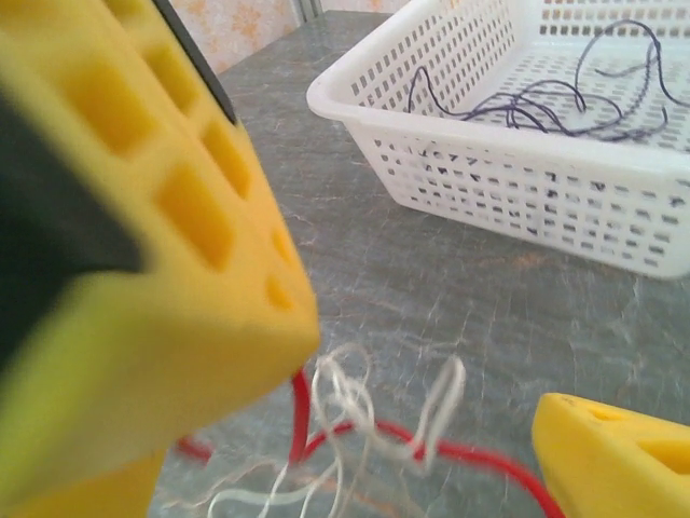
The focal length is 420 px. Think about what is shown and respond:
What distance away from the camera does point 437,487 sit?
0.194 meters

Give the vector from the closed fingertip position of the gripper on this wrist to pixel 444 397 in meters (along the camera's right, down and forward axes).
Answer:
(0.050, 0.040, 0.128)

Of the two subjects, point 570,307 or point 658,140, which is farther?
point 658,140

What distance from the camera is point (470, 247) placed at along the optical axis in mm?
287

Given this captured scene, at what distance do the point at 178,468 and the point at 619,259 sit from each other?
0.270 metres

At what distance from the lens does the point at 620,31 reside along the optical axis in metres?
0.399

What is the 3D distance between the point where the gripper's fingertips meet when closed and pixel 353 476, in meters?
0.134

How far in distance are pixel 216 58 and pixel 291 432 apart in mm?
627

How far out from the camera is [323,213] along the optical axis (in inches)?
13.73

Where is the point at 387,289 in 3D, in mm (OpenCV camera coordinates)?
(25, 23, 279)

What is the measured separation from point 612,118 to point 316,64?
37.7cm

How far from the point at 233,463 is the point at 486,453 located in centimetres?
13.1

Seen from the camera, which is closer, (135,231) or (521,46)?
(135,231)

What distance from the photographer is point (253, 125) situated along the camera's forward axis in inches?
19.17

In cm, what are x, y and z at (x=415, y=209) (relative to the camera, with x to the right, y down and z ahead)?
(4.9, -3.4, 31.5)

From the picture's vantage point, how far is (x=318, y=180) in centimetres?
38.2

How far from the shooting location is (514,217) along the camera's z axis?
0.253 metres

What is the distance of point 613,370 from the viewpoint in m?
0.210

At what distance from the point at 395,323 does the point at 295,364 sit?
0.669 feet

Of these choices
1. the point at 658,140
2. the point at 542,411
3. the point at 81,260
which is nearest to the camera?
the point at 81,260

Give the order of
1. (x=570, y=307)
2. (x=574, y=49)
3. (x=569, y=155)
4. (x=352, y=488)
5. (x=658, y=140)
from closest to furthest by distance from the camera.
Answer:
(x=569, y=155)
(x=352, y=488)
(x=570, y=307)
(x=658, y=140)
(x=574, y=49)

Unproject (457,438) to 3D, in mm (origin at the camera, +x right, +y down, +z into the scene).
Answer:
(53, 90, 206)

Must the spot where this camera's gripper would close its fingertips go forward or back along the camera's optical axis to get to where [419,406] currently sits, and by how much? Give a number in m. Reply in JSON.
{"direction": "forward", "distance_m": 0.128}

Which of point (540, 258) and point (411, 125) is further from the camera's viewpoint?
point (540, 258)

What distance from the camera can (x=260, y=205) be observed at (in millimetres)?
62

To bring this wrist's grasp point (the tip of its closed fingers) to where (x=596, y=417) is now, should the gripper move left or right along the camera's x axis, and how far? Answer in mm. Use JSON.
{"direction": "right", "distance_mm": 47}

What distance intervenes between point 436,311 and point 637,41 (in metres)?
0.346
